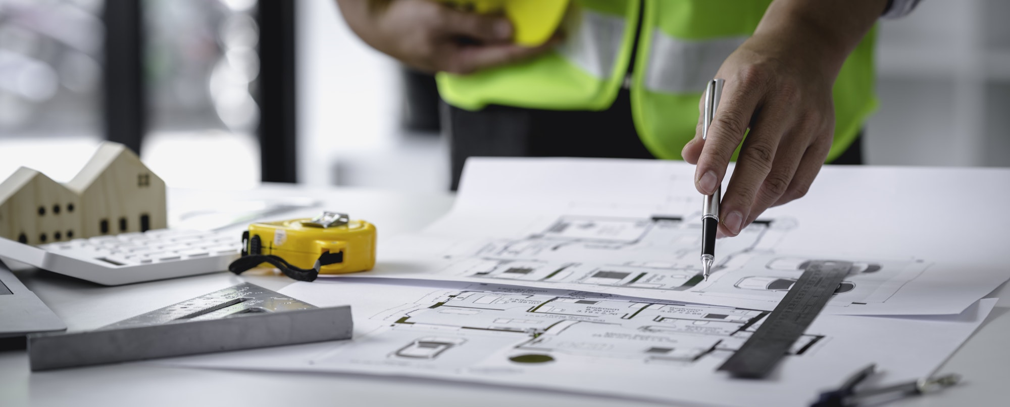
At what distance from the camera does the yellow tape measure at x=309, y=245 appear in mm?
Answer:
693
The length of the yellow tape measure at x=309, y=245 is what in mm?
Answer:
80
